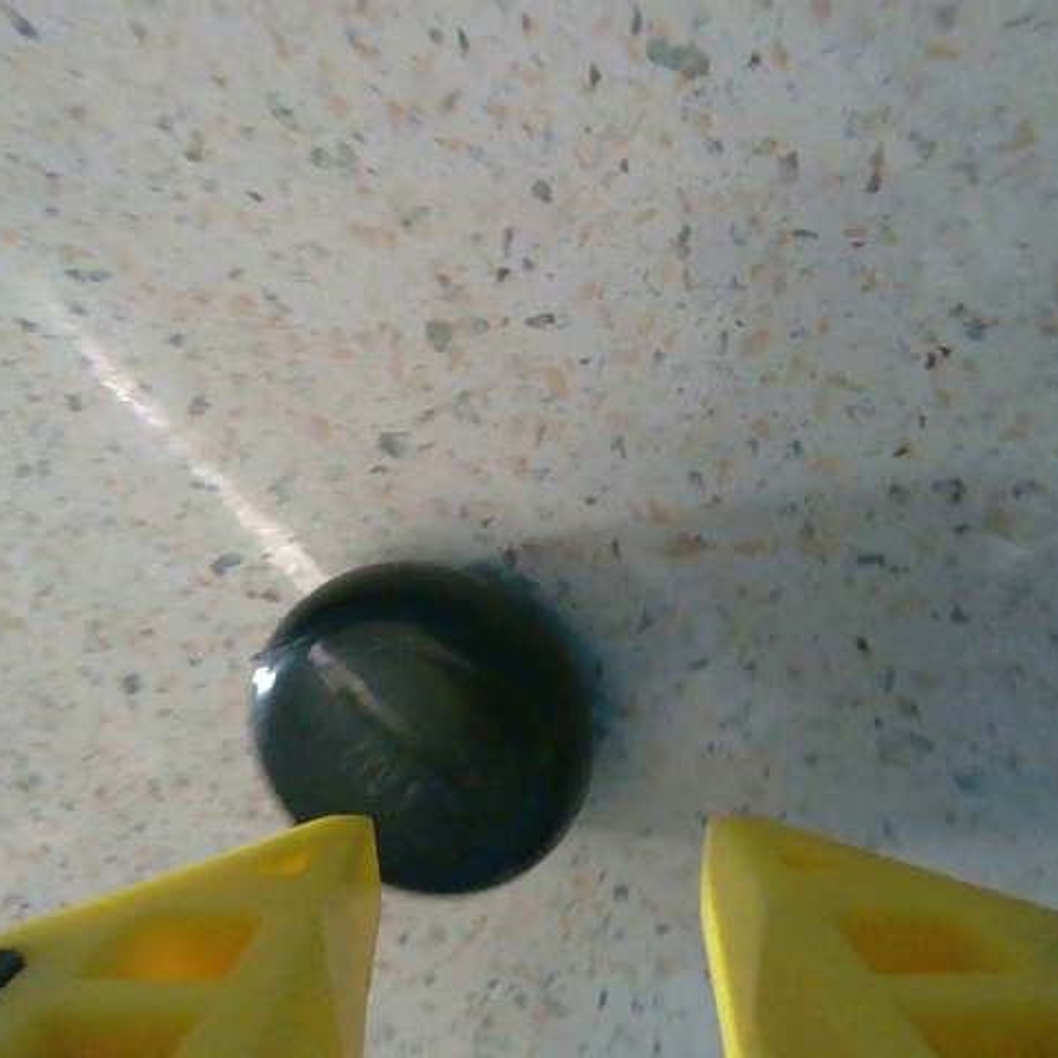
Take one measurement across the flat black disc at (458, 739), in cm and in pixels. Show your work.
Real size ≈ 4.7 cm
Edges: (282, 620), (574, 817)
Size in pixels = √((574 − 282)² + (817 − 620)²) = 352 px
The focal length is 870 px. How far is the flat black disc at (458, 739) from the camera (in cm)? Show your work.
Distance = focal length × real size / size in pixels = 870 × 4.7 / 352 = 11.6 cm
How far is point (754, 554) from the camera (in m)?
0.11
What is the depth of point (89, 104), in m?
0.12
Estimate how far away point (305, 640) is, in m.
0.11
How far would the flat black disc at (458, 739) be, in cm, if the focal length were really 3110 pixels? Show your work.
Distance = focal length × real size / size in pixels = 3110 × 4.7 / 352 = 41.5 cm
